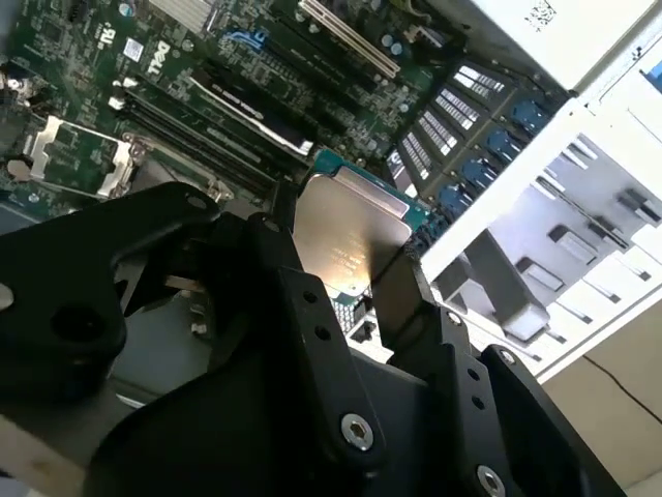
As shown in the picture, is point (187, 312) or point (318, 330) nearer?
point (318, 330)

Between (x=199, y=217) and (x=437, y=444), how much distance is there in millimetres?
73

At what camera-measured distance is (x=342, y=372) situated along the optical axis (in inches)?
2.83

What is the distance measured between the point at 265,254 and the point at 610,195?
0.422m

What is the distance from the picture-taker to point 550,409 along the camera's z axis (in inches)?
3.82

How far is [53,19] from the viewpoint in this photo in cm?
30.0

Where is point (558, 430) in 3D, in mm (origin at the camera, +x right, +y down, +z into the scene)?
(51, 41, 90)

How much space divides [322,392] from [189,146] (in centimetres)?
32.6

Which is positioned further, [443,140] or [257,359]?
[443,140]

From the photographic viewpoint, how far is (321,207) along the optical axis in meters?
0.140

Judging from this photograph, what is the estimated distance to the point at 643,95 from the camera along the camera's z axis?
36.4 cm

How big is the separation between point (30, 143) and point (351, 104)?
249 mm

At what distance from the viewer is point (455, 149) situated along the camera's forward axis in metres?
0.254

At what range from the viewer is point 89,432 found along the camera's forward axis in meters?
0.057

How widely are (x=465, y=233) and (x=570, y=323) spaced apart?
367 mm

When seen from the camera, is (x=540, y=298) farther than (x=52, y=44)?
Yes

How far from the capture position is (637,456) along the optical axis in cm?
217.7

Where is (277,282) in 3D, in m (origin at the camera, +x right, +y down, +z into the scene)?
(-0.012, 0.008, 0.090)

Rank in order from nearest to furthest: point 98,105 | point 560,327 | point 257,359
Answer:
point 257,359, point 98,105, point 560,327

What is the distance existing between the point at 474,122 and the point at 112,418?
246 millimetres

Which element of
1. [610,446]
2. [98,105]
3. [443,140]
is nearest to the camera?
[443,140]

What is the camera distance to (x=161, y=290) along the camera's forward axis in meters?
0.098

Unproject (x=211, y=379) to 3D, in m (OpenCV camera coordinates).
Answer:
(-0.020, 0.023, 0.070)
